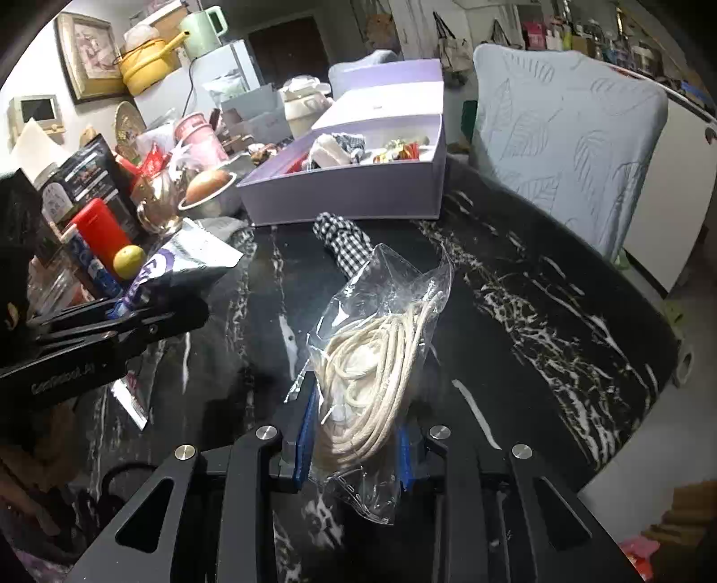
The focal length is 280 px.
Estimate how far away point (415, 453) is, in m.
0.072
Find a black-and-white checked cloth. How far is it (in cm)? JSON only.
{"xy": [345, 242], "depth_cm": 20.3}
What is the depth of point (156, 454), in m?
0.144
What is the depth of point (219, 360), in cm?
18.9
